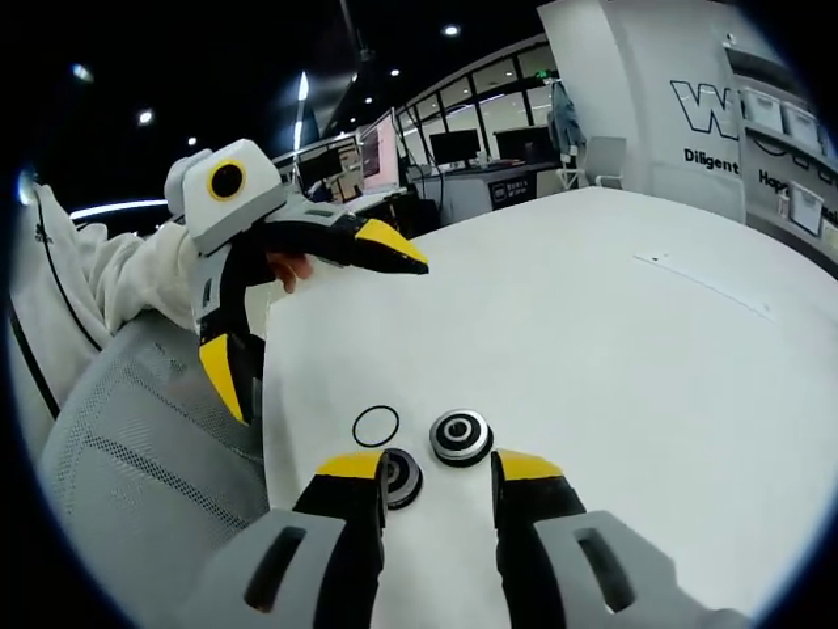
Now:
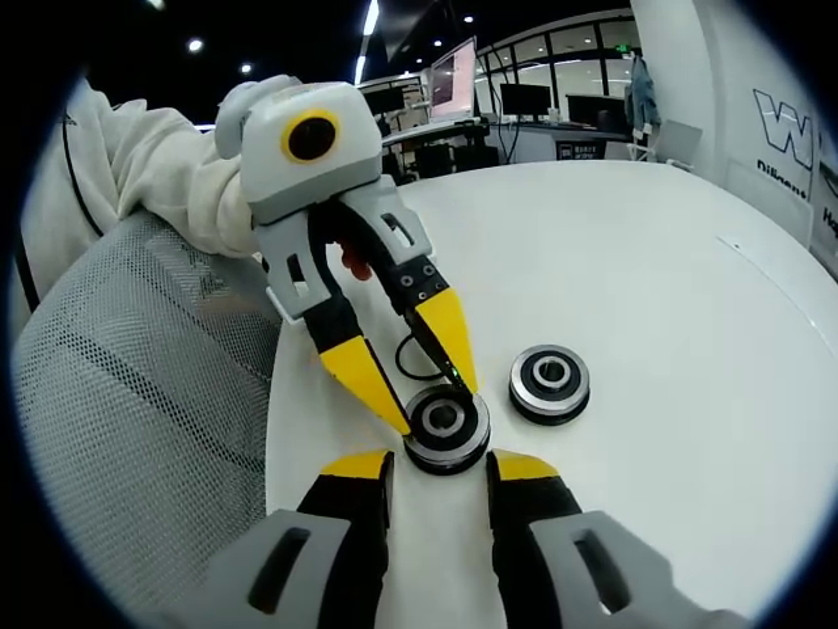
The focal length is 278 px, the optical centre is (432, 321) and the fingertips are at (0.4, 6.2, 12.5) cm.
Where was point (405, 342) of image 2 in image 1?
[359, 418]
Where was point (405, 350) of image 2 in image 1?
[359, 424]
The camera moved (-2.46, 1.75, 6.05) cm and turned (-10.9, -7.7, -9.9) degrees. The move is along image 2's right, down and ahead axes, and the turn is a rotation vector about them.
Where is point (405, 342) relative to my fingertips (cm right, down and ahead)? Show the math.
In image 1: (359, 418)
Lens distortion: too large to triangulate
Depth by eye ≈ 18.7 cm
Right of the camera = (x − centre x) × depth ÷ focal length = (405 − 432) × 18.7 ÷ 278 = -1.8 cm
Down from the camera = (y − centre y) × depth ÷ focal length = (342 − 321) × 18.7 ÷ 278 = 1.4 cm
Offset = (right, down, depth) − fingertips = (-1.8, 1.4, 18.7) − (0.4, 6.2, 12.5) = (-2.2, -4.8, 6.2) cm
Between the fingers? no
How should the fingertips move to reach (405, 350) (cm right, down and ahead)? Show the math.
In image 1: (359, 424)
Lens distortion: too large to triangulate
Depth by eye ≈ 18.2 cm
Right of the camera = (x − centre x) × depth ÷ focal length = (405 − 432) × 18.2 ÷ 278 = -1.8 cm
Down from the camera = (y − centre y) × depth ÷ focal length = (350 − 321) × 18.2 ÷ 278 = 1.9 cm
Offset = (right, down, depth) − fingertips = (-1.8, 1.9, 18.2) − (0.4, 6.2, 12.5) = (-2.2, -4.3, 5.7) cm
Between the fingers? no
